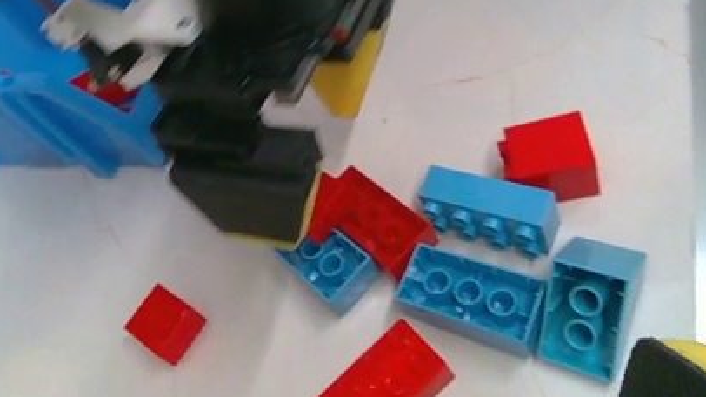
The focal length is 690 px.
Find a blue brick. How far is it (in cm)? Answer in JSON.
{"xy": [466, 296], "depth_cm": 32.5}
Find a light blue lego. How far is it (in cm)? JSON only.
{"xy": [597, 275], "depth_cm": 29.2}
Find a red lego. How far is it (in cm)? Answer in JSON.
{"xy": [400, 375], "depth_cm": 31.3}
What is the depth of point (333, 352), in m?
0.35
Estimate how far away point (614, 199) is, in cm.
33.8
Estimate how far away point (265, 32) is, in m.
0.26
